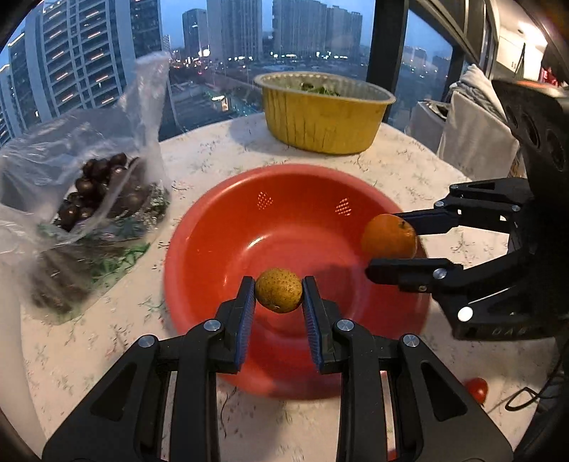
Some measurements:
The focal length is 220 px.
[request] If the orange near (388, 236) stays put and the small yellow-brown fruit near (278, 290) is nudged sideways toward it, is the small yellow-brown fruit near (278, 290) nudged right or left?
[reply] Right.
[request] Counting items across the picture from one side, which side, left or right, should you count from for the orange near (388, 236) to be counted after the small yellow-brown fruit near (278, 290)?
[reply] Left.
